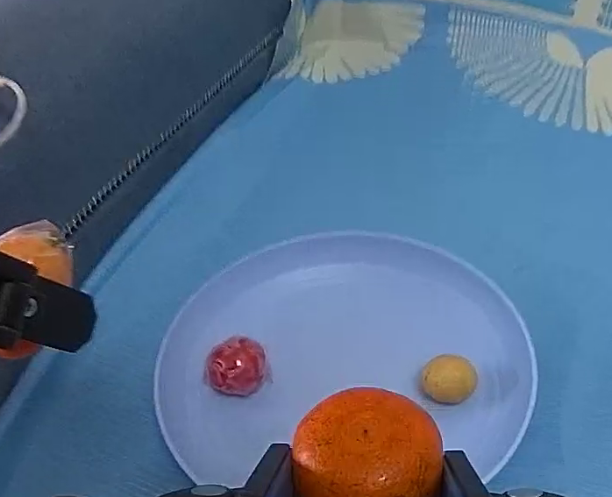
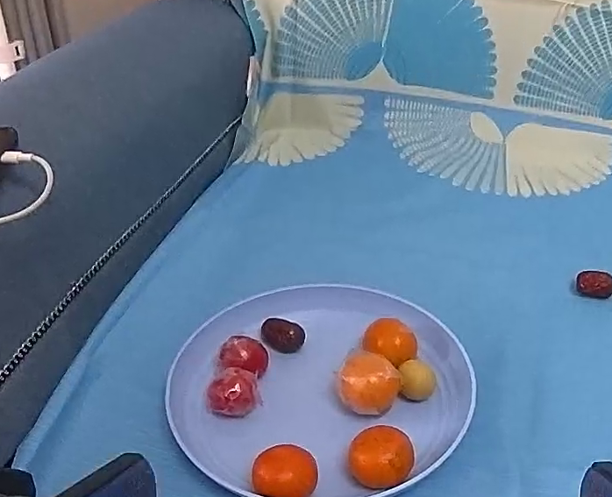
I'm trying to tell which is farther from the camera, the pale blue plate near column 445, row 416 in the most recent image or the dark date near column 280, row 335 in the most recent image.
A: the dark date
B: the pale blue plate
A
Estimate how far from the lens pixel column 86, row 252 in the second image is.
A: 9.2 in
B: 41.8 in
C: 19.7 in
C
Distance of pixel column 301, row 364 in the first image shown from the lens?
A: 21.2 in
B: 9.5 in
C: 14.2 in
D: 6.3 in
C
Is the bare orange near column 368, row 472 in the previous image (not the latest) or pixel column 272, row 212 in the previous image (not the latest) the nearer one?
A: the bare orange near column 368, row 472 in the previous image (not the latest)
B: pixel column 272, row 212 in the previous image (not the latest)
A
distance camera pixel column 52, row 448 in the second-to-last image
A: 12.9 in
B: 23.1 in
A
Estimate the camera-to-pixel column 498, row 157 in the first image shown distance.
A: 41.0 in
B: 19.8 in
B
